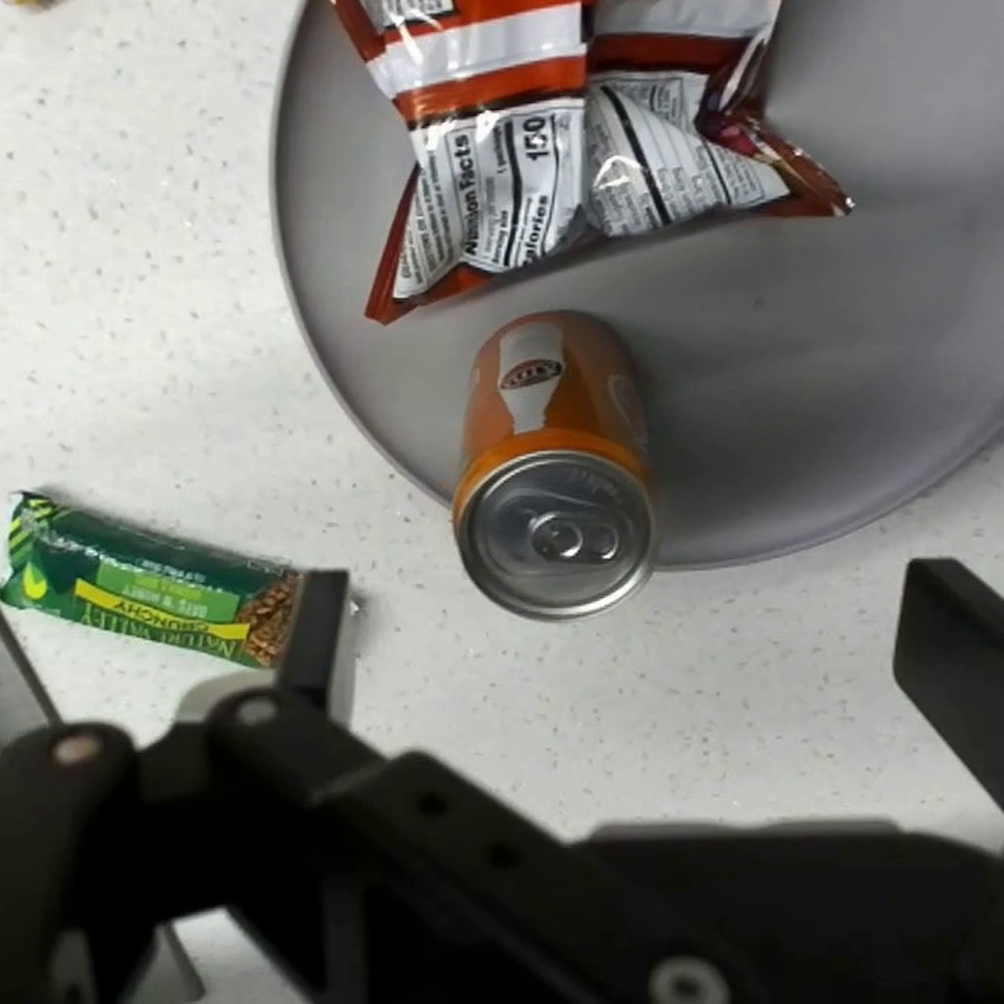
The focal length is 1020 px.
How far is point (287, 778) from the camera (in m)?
0.103
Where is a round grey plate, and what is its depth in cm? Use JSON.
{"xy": [849, 339], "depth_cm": 34.2}
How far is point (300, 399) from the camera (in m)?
0.368
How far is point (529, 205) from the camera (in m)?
0.282
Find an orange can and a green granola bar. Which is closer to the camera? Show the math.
Orange can: at (552, 511), depth: about 26.7 cm
Green granola bar: at (112, 576), depth: about 37.7 cm
Compare the depths: 26.7 < 37.7
Closer: orange can
